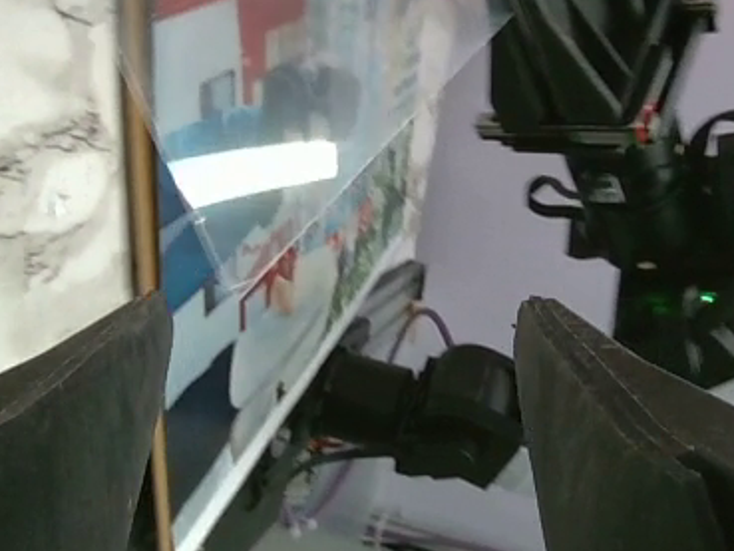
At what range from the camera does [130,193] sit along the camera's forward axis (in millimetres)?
289

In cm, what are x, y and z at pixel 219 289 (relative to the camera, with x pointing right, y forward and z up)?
(-6.9, 36.8, -0.6)

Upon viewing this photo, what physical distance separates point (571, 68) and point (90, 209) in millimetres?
180

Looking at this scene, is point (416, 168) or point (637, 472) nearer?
point (637, 472)

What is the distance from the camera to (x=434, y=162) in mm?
820

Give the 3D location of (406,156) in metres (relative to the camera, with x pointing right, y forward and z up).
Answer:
(0.035, 0.678, 0.105)

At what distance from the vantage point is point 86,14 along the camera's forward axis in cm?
24.0

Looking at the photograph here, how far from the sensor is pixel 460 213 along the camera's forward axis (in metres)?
0.828

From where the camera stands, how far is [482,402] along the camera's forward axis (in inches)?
20.08

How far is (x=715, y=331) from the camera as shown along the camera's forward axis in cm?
39.1

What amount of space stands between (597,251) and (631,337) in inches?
1.83

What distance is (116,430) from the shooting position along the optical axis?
0.381ft

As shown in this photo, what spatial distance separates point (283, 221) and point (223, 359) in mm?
83

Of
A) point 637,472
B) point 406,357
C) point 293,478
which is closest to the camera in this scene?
point 637,472

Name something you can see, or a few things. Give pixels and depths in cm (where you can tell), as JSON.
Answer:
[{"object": "clear sheet", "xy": [333, 124]}, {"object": "narrow brown board", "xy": [136, 86], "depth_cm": 26.6}]

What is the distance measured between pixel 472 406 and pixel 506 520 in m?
0.390

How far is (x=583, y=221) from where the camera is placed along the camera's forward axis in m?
0.401

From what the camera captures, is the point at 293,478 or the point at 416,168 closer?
the point at 293,478
